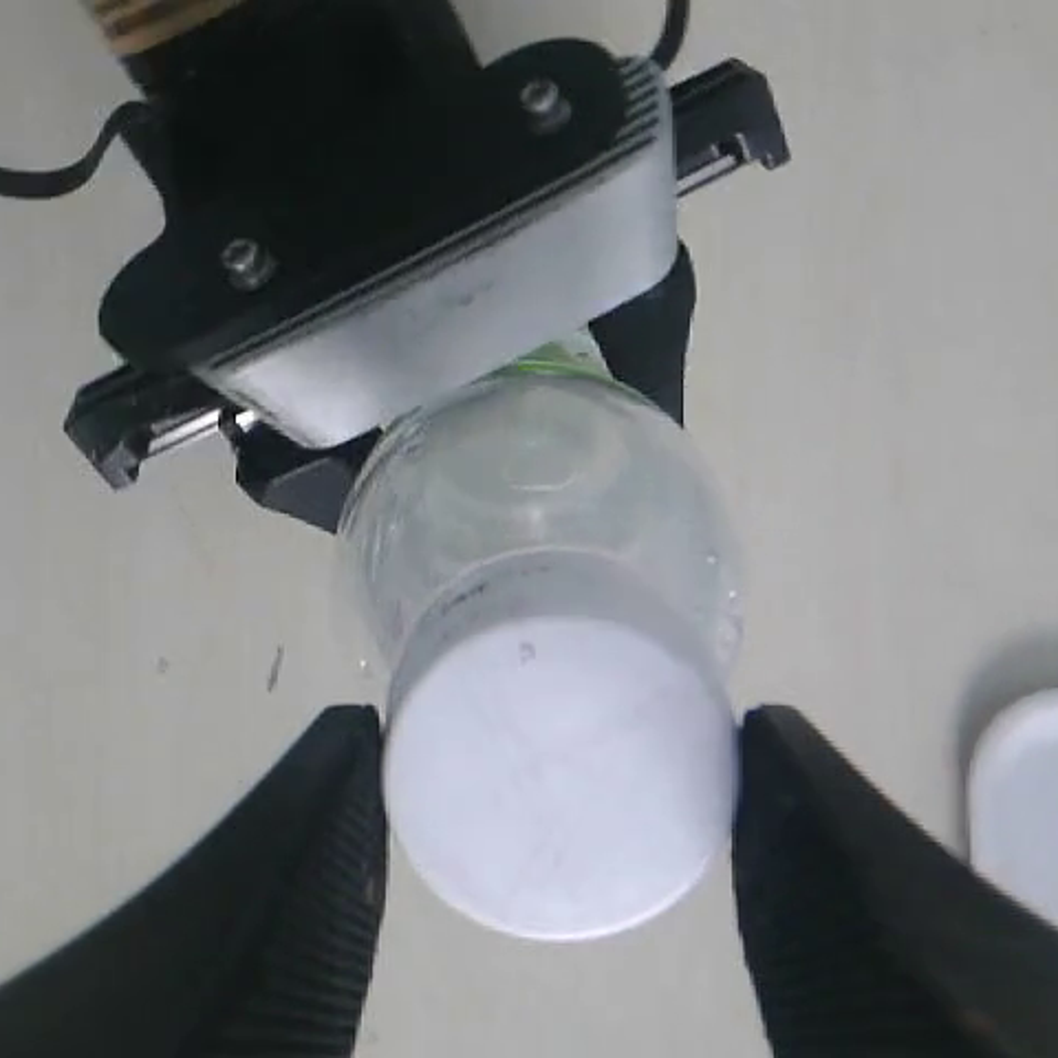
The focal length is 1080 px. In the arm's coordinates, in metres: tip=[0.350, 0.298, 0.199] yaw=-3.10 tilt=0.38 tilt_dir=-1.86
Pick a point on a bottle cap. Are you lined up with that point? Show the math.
Bottle cap: at (549, 818)
Going straight down, the gripper lands at: (450, 599)
Offset right in the image ≈ -0.006 m, ignoring height (the point only appears right of the landing spot because of the viewpoint)
Offset up in the image ≈ 0.006 m, ignoring height (the point only appears below the landing spot because of the viewpoint)
Image right, in the arm's axes = (cos(yaw), sin(yaw)) = (cos(-3.10), sin(-3.10)) = (-0.999, -0.042)
Image up, in the arm's axes = (-sin(yaw), cos(yaw)) = (0.042, -0.999)
Move = offset right * image right + offset up * image up = -0.006 * (-0.999, -0.042) + 0.006 * (0.042, -0.999) = (0.006, -0.006) m
Target = tip + move = (0.350, 0.298) + (0.006, -0.006) = (0.356, 0.292) m
Distance to move = sqrt(0.006^2 + (-0.006)^2) = 0.008 m
Lined up (within 0.02 m)? 0.008 < 0.02, so yes
